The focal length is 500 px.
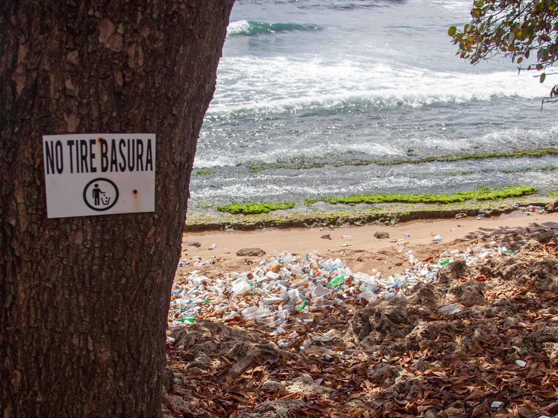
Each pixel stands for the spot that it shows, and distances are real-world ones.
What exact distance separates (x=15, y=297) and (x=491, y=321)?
2.89m

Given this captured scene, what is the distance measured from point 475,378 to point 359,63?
22.4m

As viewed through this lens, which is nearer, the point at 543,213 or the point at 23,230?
the point at 23,230

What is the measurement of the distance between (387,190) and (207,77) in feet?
27.1

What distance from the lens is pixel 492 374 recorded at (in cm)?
280

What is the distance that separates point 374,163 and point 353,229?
400 centimetres

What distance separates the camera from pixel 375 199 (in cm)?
920

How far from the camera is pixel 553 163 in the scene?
37.2 ft

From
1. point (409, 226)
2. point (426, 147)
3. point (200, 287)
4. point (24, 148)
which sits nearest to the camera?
point (24, 148)

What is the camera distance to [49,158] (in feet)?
5.67

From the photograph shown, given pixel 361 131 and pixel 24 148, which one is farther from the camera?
pixel 361 131

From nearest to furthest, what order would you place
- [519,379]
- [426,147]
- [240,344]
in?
[519,379]
[240,344]
[426,147]

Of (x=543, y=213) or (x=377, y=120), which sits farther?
(x=377, y=120)

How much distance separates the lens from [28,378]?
74.3 inches

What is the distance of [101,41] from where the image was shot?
5.49 feet

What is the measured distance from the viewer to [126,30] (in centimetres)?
169

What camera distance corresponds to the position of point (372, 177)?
1058 centimetres

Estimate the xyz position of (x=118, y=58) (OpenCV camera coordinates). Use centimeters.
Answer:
(-54, -51, 170)

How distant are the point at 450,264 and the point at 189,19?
3619mm

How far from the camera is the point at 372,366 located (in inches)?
124

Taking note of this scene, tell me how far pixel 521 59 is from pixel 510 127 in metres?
9.29

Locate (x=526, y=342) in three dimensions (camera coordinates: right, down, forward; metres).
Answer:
(1.50, 0.81, 3.01)

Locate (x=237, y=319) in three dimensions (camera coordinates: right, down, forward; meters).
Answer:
(-0.35, 0.93, 4.23)
